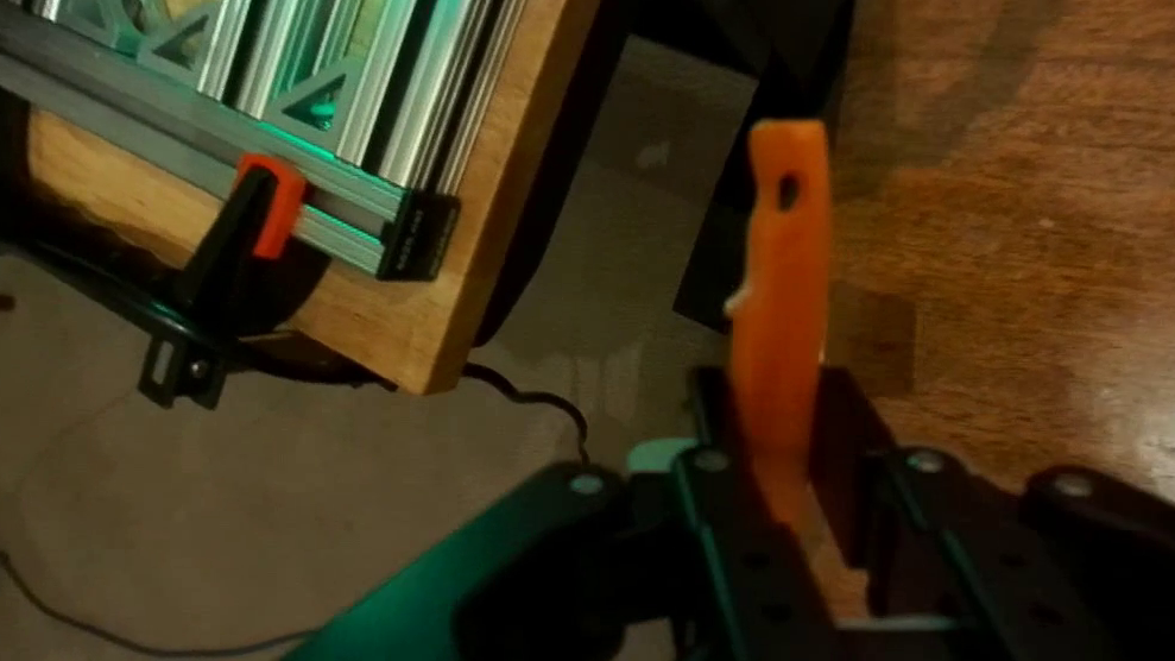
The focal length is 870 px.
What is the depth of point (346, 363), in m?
0.406
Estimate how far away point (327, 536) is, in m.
1.350
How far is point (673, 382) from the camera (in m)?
1.107
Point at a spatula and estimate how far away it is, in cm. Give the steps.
Location: (788, 288)
Edges: (731, 323), (827, 327)
Size in pixels = sqrt((827 - 731)^2 + (327 - 323)^2) = 96 px
Physical size: about 1.7 cm
Distance from the camera = focal length * physical size / size in pixels = 870 * 1.7 / 96 = 15.4 cm
